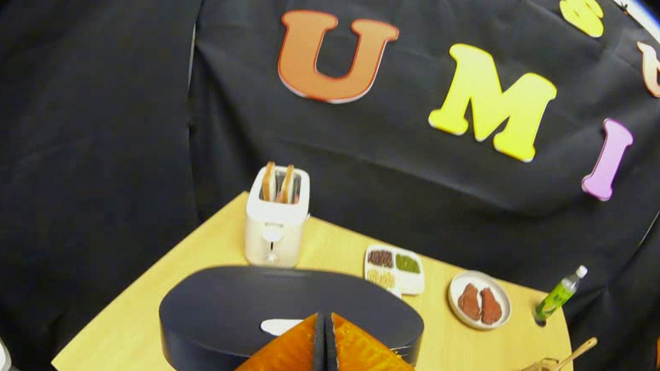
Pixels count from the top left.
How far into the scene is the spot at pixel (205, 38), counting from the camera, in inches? 24.9 in
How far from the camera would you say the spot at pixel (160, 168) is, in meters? 0.727 m
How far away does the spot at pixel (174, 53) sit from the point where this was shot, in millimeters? 592 mm
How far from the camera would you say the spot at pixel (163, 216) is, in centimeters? 79.9 cm
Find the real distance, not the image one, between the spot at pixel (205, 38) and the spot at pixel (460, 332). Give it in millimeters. 1080 mm
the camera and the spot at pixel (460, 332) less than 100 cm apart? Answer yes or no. yes
